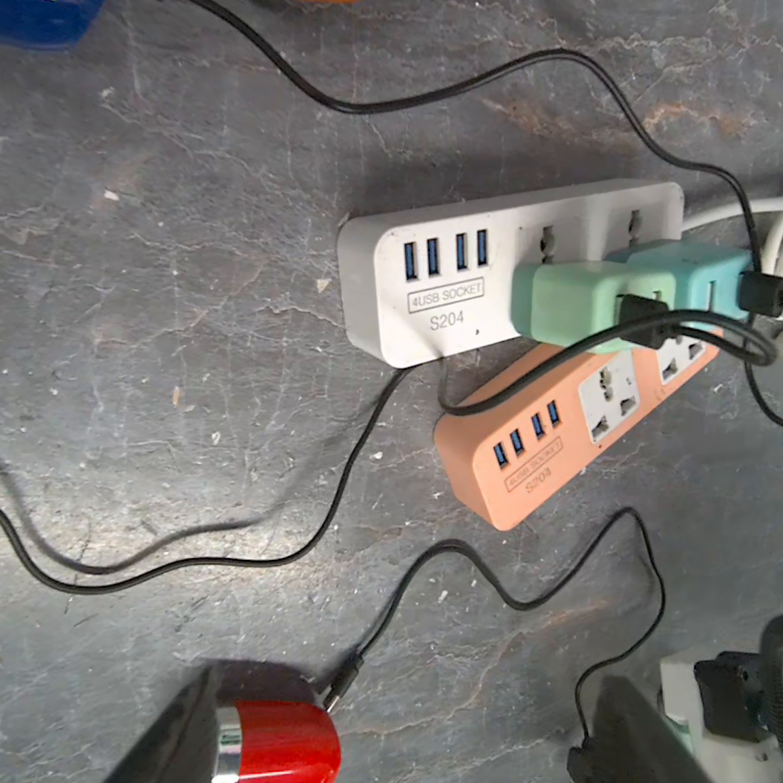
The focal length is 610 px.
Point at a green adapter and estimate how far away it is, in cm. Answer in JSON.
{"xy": [677, 273], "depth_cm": 22.8}
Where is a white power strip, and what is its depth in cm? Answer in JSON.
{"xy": [426, 265], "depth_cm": 22.0}
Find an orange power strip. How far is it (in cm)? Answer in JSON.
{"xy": [512, 452], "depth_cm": 26.5}
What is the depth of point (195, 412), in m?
0.223
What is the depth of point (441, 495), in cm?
29.1
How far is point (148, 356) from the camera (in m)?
0.210
